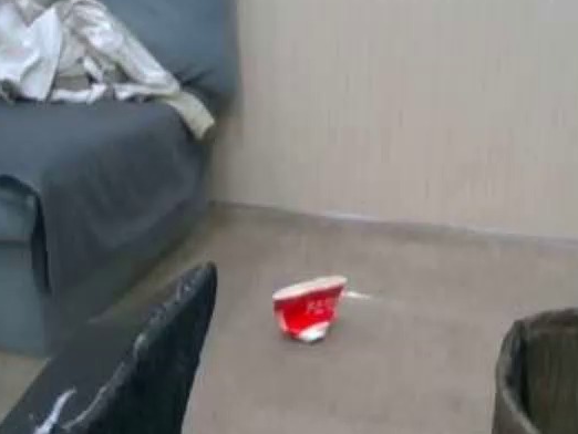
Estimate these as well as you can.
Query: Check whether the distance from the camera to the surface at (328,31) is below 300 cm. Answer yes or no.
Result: yes
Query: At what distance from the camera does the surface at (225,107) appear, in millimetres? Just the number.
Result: 1672
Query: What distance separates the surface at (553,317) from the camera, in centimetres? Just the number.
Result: 57.9
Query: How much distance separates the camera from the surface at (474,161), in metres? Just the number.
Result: 1.549
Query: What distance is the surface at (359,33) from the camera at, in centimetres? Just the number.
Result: 154.4
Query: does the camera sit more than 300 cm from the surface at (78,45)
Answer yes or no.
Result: no
